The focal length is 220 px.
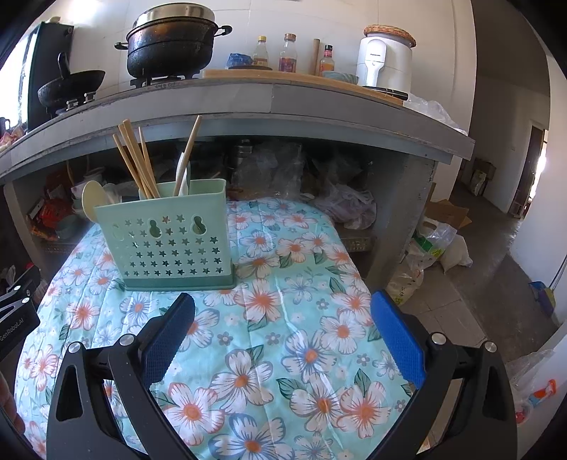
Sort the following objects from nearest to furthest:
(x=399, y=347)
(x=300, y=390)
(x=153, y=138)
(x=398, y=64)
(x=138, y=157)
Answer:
(x=399, y=347) → (x=300, y=390) → (x=138, y=157) → (x=153, y=138) → (x=398, y=64)

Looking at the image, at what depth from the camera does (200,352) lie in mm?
208

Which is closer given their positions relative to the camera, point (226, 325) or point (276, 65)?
point (226, 325)

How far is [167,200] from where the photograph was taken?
0.717 feet

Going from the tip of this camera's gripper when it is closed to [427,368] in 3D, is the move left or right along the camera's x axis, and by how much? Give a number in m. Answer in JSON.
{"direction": "right", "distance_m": 0.050}

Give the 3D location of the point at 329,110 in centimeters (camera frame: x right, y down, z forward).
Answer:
(9.1, -23.1, 35.4)

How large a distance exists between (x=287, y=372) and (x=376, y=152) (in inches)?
25.50

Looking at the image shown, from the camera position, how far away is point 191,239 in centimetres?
25.2

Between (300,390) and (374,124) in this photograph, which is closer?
(300,390)

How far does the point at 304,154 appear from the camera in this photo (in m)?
0.635

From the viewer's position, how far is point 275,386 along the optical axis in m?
0.188

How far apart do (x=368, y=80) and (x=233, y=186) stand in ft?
1.969

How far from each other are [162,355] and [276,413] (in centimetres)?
16.3

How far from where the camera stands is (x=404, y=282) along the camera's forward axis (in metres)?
0.799

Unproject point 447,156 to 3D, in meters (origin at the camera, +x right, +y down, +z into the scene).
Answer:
(0.498, -0.231, 0.482)

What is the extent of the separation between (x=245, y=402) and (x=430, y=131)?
0.620 m

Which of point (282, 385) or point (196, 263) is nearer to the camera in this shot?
point (282, 385)

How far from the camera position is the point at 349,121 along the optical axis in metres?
0.370

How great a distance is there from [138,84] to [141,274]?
61.7 cm

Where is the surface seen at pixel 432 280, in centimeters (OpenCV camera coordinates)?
(89.1, 27.2, 103.5)

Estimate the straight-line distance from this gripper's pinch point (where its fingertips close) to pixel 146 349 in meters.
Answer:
0.085

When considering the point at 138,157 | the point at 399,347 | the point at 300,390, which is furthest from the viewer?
the point at 138,157

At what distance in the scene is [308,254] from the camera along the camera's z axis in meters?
0.366

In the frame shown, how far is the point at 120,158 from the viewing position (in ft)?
2.695

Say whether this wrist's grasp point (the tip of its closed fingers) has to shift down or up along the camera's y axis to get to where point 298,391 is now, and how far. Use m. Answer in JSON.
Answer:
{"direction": "down", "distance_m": 0.130}

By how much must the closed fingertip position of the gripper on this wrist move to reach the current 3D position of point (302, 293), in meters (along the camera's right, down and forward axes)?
(0.030, 0.048, 0.170)

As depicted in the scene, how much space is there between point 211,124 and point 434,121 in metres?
0.514
